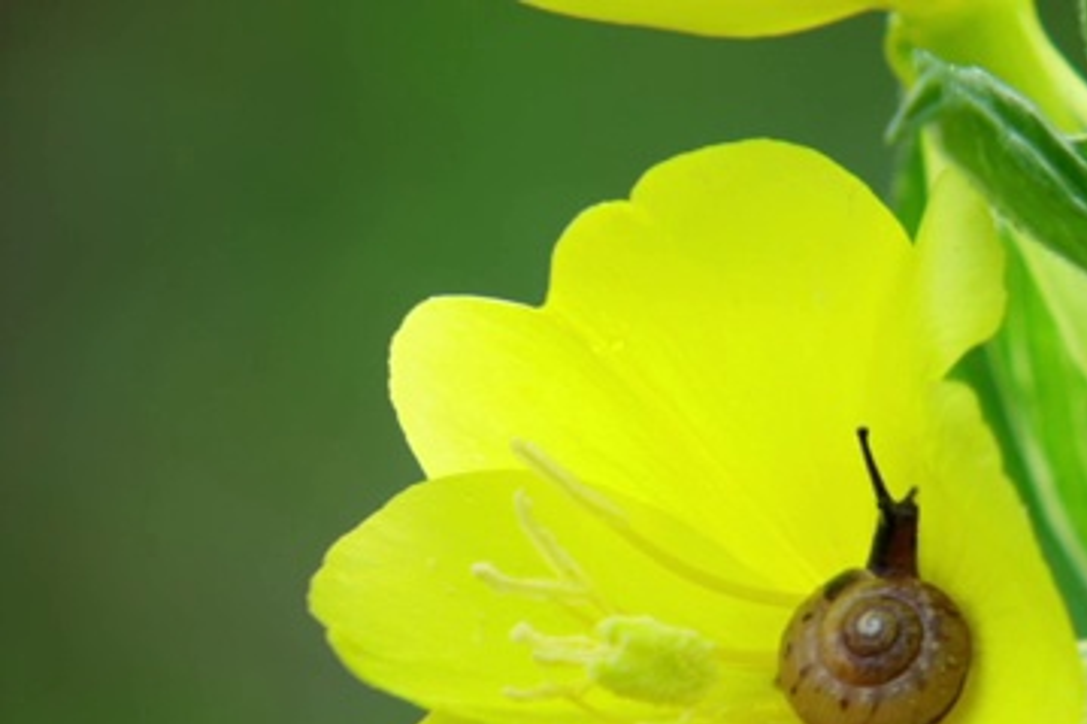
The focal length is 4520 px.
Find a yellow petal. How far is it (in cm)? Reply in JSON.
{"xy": [697, 355], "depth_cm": 23.3}
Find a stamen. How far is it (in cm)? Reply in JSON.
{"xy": [637, 537], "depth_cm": 23.2}
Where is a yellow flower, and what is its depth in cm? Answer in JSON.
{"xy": [694, 574], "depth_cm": 23.4}
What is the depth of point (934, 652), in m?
0.224
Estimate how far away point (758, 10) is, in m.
0.227
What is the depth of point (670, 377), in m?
0.234
